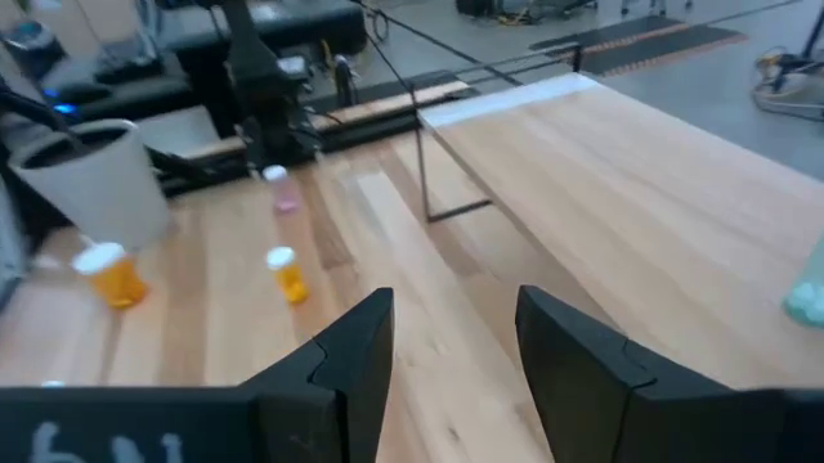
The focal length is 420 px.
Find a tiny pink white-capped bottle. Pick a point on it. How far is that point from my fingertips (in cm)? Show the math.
Where the fingertips would meet: pixel (457, 305), depth ≈ 10.9 cm
Tiny pink white-capped bottle: pixel (276, 174), depth ≈ 55.8 cm
Forward = object depth − fingertip depth = 55.8 − 10.9 = 44.9 cm
Right of the fingertips ≈ -19.9 cm
Down from the fingertips ≈ -9.9 cm
Distance = √(forward² + right² + down²) = √(44.9² + (-19.9)² + (-9.9)²) = 50.1 cm
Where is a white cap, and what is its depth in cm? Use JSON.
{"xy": [101, 255], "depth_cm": 44.3}
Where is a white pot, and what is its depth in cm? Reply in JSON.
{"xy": [98, 185], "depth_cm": 48.9}
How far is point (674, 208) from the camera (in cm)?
27.4
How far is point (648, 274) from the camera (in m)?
0.231
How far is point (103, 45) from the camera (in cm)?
122.3
